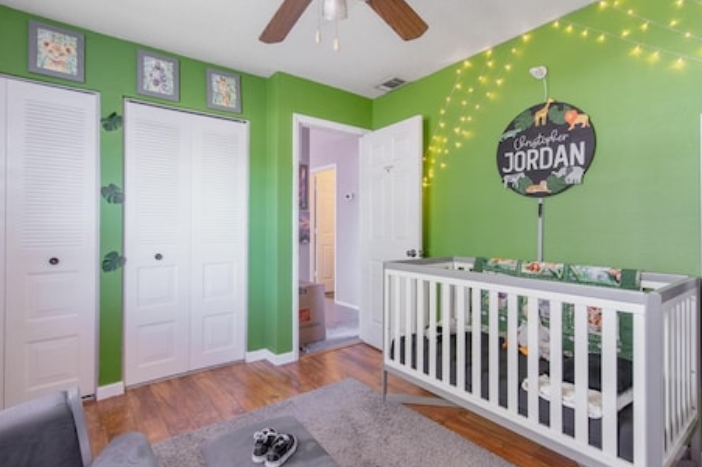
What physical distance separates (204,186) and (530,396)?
2.60 meters

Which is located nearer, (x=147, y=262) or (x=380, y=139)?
(x=147, y=262)

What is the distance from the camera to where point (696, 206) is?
1.74 m

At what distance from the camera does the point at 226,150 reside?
9.83ft

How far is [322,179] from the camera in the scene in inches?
225

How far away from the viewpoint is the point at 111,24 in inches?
90.9

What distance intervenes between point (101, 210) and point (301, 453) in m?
2.13

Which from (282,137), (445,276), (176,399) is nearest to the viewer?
(445,276)

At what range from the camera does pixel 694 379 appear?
1.73m

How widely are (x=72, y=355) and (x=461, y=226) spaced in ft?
9.40

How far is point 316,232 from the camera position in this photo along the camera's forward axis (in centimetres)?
576

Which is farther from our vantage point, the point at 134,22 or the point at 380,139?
the point at 380,139

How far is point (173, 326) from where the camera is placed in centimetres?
282

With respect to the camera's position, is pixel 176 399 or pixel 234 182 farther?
pixel 234 182

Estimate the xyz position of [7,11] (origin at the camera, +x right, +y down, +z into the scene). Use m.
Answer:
(-2.09, -1.36, 2.13)

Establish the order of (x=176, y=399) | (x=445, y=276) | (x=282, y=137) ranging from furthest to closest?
(x=282, y=137) > (x=176, y=399) > (x=445, y=276)

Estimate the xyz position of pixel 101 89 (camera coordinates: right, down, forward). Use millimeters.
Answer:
(-1719, -1004, 2449)

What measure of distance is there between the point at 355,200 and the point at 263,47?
2.67 metres

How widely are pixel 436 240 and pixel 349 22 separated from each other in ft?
5.85

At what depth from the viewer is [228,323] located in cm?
309

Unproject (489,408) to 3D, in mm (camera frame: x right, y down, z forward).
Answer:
(683, 853, 1827)

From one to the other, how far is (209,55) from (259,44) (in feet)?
1.62

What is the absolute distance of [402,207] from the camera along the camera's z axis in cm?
316
